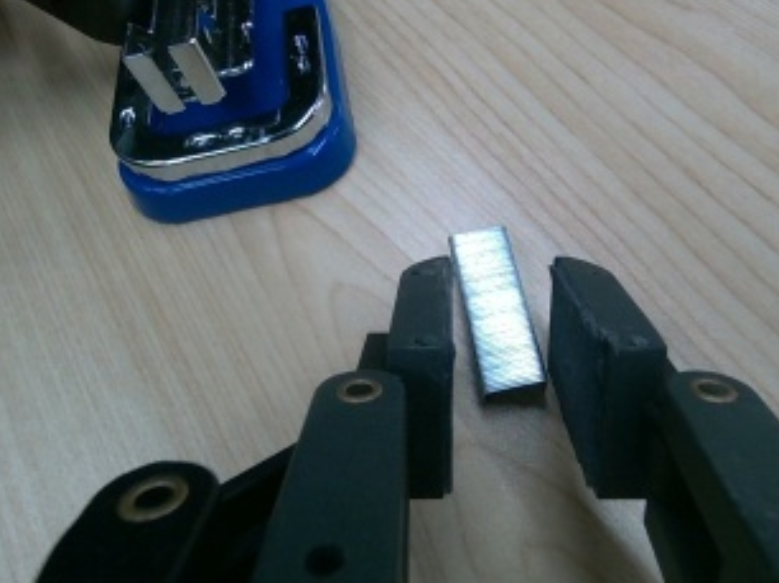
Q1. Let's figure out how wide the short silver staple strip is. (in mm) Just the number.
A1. 10

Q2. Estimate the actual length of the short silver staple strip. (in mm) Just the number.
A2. 32

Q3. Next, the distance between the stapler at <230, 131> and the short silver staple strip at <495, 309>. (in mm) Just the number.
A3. 76

